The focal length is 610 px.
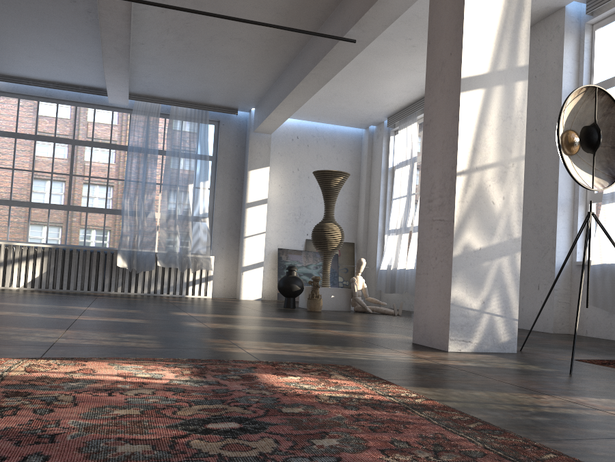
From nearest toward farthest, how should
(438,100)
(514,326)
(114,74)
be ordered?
(514,326) < (438,100) < (114,74)

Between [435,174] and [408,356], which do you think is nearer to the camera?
[408,356]

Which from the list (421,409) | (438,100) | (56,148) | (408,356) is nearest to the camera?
(421,409)

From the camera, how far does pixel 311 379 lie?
268 cm

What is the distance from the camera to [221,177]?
12.9m

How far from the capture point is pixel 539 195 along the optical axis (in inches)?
297

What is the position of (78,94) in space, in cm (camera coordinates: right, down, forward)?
(-452, -270, 1222)

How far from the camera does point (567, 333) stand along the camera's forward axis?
23.4ft

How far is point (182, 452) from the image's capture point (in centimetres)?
148

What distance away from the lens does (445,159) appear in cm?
462

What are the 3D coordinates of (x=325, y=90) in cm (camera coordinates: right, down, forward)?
(33, -258, 1124)

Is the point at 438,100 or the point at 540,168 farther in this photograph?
the point at 540,168

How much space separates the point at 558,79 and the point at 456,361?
4969 mm

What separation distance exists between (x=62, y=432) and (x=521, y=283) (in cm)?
701

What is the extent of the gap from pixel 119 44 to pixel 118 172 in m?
4.42

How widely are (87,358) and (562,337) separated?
5312 mm

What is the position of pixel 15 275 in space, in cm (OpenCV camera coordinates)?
(-541, 83, 1135)

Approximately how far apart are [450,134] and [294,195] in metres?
8.91

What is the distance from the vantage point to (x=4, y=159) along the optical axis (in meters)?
11.7

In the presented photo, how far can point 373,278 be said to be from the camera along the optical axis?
42.3 feet

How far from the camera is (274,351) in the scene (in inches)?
149

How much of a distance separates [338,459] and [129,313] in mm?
5456
